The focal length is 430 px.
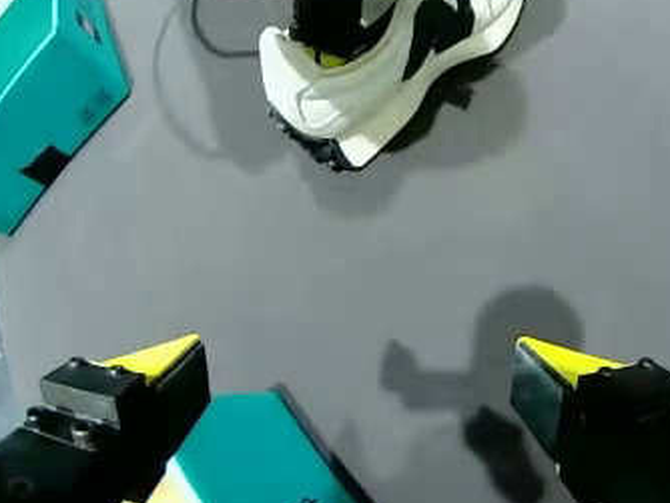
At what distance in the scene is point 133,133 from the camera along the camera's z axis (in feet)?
1.455

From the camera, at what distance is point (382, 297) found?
0.302 metres

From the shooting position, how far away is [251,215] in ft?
1.167

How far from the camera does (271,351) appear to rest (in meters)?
0.320

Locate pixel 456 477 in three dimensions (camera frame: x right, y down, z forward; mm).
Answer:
(77, 157, 252)

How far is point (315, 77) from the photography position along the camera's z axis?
0.255 metres

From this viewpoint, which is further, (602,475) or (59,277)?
(59,277)

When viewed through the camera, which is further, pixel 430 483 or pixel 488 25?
pixel 488 25

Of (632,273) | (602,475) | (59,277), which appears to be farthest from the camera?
(59,277)

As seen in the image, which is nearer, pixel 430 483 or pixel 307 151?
pixel 430 483

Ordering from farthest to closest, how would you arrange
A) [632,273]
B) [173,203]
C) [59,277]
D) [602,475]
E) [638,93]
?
1. [59,277]
2. [173,203]
3. [638,93]
4. [632,273]
5. [602,475]

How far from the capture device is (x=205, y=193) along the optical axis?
14.96 inches

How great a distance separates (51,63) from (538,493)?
0.601 meters

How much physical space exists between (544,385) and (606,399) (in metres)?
0.022

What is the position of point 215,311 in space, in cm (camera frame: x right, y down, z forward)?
(-10.0, 5.2, 34.5)

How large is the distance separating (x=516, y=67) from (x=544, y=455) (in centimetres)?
30.4

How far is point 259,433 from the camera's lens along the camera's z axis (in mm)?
251

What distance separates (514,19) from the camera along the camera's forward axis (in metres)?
0.306

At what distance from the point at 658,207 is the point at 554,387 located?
0.824ft

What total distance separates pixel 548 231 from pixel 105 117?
0.511m

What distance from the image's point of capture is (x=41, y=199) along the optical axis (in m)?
0.485

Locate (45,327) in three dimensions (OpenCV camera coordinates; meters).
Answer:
(-0.351, 0.104, 0.421)

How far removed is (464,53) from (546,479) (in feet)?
1.083
